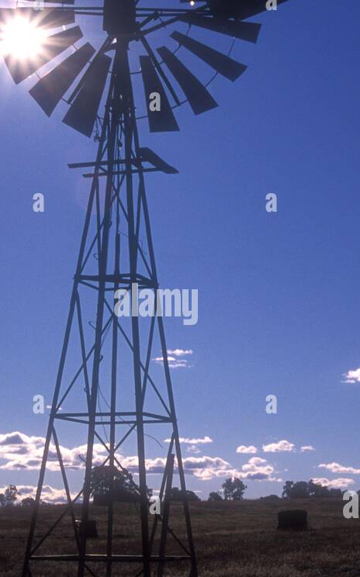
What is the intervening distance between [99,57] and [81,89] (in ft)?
2.26

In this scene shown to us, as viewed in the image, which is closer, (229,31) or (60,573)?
(229,31)

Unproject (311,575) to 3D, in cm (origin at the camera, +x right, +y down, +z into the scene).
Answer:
(558, 1219, 3698)

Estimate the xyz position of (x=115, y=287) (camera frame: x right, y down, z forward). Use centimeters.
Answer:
(-118, -2, 1624)

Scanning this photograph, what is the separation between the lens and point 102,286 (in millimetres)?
15583

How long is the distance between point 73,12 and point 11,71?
62.2 inches

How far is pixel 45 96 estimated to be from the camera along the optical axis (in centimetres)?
1671

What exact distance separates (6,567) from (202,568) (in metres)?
10.9

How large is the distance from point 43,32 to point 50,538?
50.8 meters

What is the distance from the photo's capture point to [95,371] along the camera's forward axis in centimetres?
1522

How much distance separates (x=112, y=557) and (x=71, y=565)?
106 ft

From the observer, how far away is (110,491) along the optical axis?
14872 mm

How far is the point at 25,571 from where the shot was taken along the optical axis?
15.1 metres

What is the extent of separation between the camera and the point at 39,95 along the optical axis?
54.8ft

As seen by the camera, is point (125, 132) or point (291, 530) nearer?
point (125, 132)

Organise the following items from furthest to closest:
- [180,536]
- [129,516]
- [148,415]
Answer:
1. [129,516]
2. [180,536]
3. [148,415]

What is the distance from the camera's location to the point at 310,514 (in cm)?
7867

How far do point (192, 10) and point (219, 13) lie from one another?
511 millimetres

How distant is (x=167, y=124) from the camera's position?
16.9m

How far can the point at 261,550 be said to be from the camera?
48.7m

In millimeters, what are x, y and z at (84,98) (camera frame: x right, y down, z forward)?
(-1803, -3576, 16901)

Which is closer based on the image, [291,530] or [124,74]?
[124,74]

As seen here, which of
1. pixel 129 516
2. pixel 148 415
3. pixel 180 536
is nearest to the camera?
pixel 148 415
